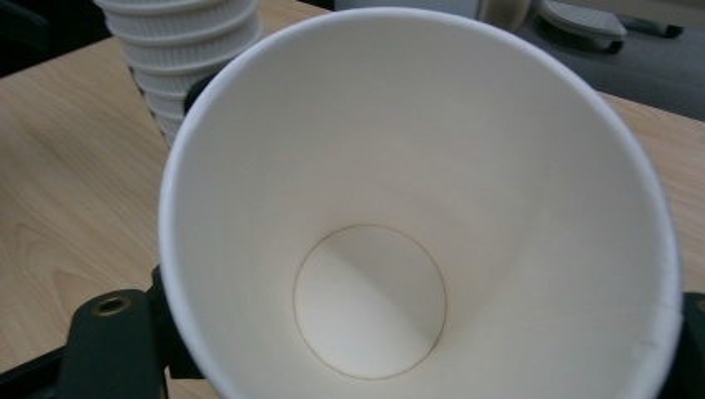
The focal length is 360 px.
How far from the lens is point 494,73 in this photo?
74mm

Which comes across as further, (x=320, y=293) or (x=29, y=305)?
(x=29, y=305)

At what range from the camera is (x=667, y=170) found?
30.2cm

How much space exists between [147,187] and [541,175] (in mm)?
321

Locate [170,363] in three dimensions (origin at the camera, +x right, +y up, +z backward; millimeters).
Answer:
(-32, -29, -63)

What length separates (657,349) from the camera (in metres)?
0.05

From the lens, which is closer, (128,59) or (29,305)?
(128,59)

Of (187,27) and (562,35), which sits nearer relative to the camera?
(187,27)

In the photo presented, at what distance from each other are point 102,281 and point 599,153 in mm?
294

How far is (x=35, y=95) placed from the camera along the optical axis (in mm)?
417

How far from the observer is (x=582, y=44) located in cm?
167.2

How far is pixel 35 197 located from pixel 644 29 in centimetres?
238.2

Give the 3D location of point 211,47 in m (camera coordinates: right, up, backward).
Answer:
(-0.068, 0.075, -0.175)

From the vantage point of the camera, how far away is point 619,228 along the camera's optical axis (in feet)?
0.21

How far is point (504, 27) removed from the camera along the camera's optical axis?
5.396 ft

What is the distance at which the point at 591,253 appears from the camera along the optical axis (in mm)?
67

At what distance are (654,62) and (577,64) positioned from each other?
0.32 m

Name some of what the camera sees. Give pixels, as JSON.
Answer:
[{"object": "cup", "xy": [416, 216]}]
